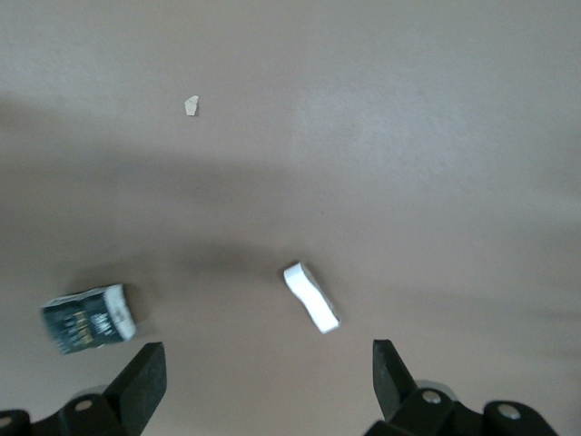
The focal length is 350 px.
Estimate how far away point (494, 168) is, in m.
0.31
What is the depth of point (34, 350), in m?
0.37
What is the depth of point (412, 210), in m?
0.32
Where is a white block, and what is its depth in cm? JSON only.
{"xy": [311, 298], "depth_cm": 32.8}
